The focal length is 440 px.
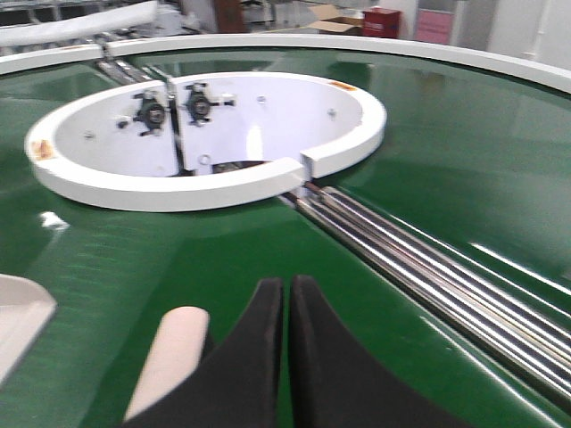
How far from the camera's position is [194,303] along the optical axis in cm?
45.0

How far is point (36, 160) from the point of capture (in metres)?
0.664

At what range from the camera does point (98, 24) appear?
1779mm

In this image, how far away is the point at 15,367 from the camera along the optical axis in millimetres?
399

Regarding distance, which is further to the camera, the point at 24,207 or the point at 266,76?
the point at 266,76

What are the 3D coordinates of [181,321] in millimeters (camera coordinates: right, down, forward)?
(-80, 97, 352)

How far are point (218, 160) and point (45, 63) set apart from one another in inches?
24.67

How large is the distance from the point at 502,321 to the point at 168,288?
33.7 centimetres

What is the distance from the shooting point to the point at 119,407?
0.367 m

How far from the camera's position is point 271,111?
1106mm

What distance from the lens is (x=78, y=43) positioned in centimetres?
179.0

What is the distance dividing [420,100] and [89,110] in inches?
28.43

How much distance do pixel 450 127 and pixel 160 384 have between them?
0.755 m

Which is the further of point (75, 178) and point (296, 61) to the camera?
point (296, 61)

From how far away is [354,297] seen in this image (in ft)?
1.487

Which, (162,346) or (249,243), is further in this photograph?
(249,243)

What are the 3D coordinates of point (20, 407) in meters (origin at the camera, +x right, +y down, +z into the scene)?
(-0.216, 0.171, 0.365)

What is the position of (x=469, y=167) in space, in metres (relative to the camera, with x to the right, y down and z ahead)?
(0.303, -0.053, 0.719)

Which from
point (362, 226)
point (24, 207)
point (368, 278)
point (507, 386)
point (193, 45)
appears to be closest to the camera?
point (507, 386)

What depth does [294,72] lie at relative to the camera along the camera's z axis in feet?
4.173

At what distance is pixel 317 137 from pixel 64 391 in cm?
79.9

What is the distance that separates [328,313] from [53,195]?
64.6 cm

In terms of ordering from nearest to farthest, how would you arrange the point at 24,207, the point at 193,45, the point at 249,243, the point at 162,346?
the point at 162,346 < the point at 249,243 < the point at 24,207 < the point at 193,45
